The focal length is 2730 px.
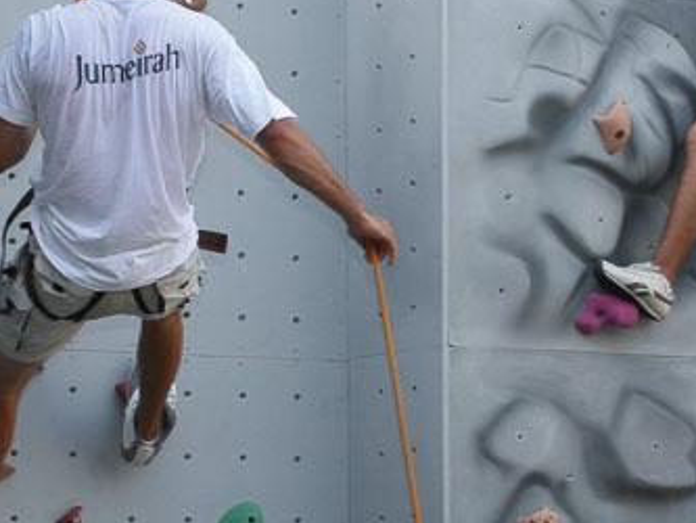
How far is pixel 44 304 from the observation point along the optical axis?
4.51 m

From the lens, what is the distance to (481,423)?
518cm

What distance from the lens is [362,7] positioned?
5.45m

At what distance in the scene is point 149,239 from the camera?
4480 mm

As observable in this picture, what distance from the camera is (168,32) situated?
4.47m

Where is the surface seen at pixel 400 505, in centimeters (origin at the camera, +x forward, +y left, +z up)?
(525, -10, -47)

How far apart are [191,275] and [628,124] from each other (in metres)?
1.22

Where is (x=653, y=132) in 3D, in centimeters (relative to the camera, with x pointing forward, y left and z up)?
(548, -61, 26)

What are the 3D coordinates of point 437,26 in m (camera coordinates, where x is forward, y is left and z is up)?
(5.21, -0.17, 0.45)

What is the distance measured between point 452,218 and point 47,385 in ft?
2.71

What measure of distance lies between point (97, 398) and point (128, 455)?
12 cm

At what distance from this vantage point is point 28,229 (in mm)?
4570

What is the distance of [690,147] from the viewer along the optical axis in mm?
5404

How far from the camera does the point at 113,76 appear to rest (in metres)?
4.46

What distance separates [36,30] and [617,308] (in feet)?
4.63

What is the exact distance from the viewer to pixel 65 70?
448 cm
